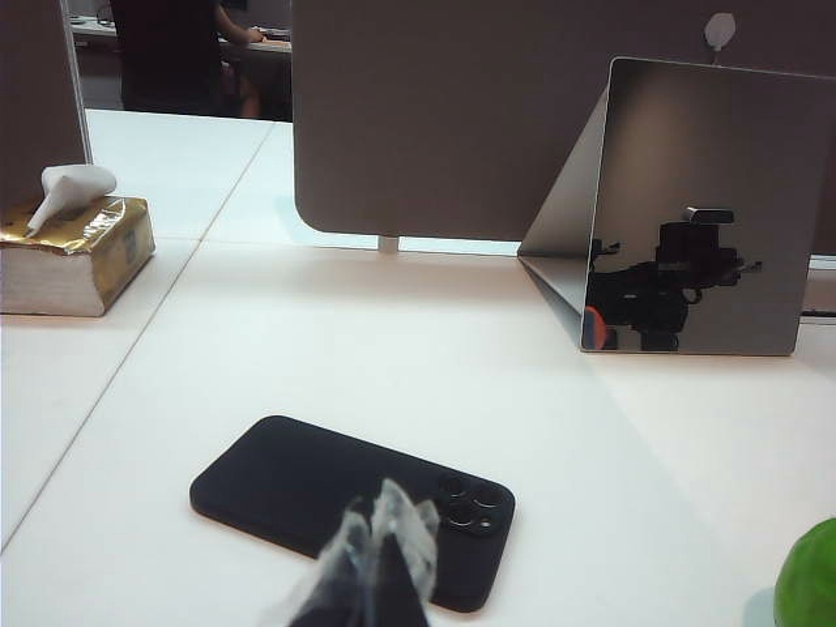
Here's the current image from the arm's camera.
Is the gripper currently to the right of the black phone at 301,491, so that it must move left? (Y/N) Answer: Y
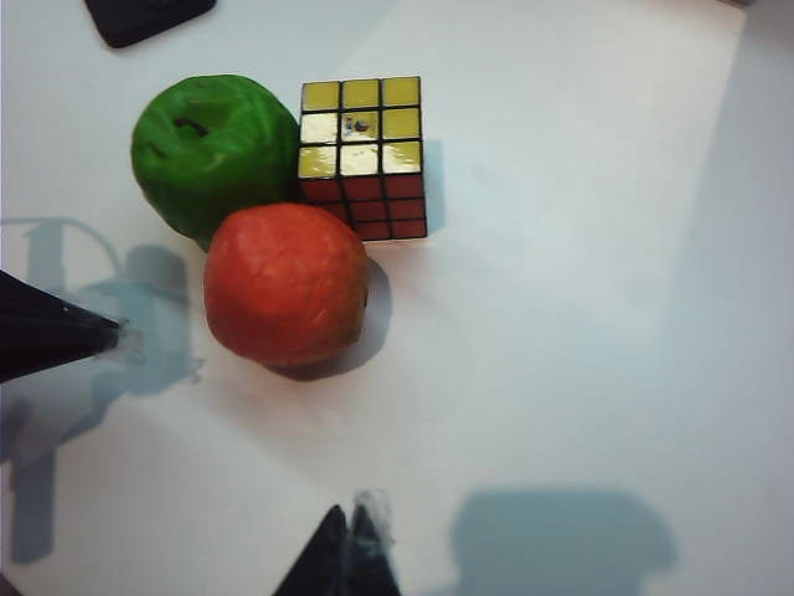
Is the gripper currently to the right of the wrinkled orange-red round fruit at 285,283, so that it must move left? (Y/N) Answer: Y
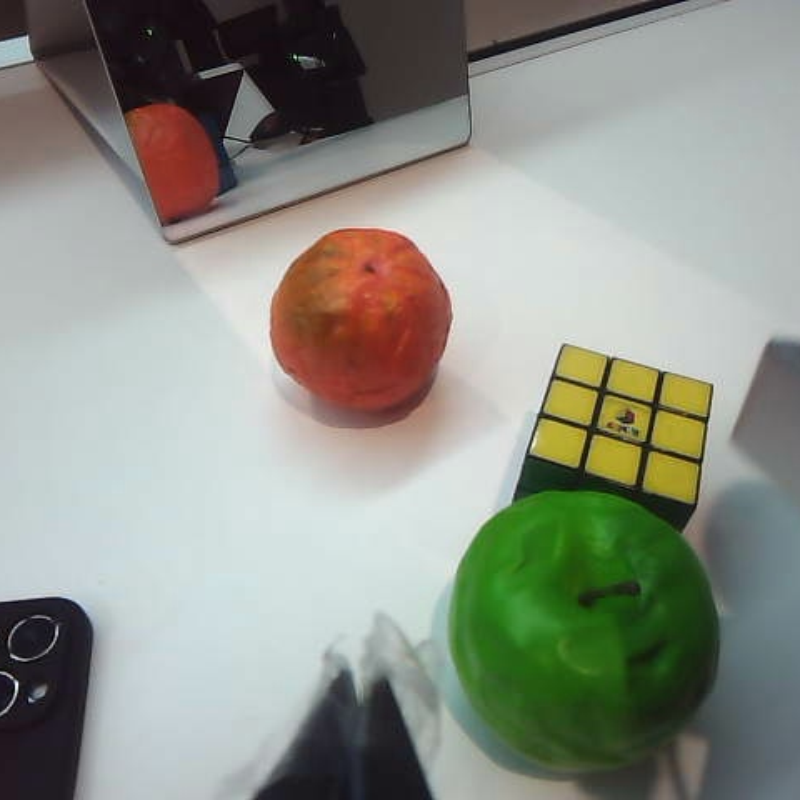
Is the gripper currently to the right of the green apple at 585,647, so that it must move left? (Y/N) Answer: N
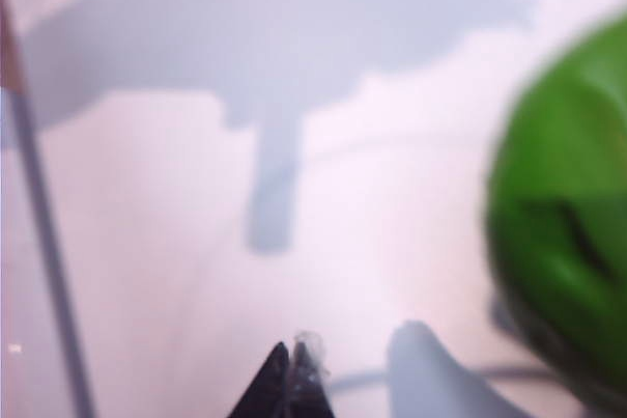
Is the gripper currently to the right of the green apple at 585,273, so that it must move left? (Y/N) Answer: N
